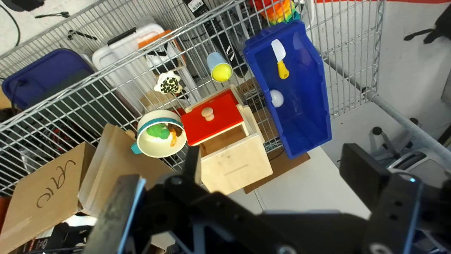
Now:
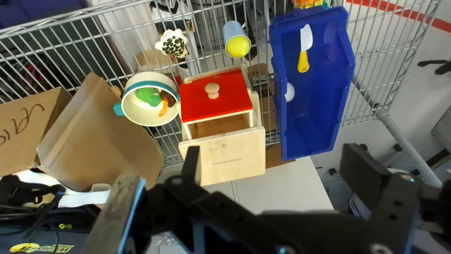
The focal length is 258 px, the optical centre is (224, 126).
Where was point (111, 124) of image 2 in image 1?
[133, 162]
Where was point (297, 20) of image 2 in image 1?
[265, 39]
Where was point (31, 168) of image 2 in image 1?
[76, 213]
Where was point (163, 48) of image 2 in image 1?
[161, 89]
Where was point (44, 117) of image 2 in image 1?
[77, 169]
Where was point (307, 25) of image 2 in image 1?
[276, 40]
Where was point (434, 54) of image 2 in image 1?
[416, 26]
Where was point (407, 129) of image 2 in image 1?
[413, 103]
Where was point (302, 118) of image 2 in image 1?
[298, 118]
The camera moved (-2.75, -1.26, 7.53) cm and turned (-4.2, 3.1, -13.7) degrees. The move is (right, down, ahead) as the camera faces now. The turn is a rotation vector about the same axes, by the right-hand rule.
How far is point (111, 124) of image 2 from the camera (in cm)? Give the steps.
Match in image 1: (133, 162)
Lens distortion: small
Without the rotation = (133, 162) rotated by (4.2, -3.1, 13.7) degrees = (114, 119)
Shift in y = 119 - 124 = -5 px, too small to triangulate
Depth: about 58.7 cm
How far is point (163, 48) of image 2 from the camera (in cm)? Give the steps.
Match in image 1: (161, 89)
Lens distortion: small
Without the rotation = (161, 89) rotated by (4.2, -3.1, 13.7) degrees = (158, 53)
Shift in x = 158 - 163 = -5 px, too small to triangulate
Depth: about 50.9 cm
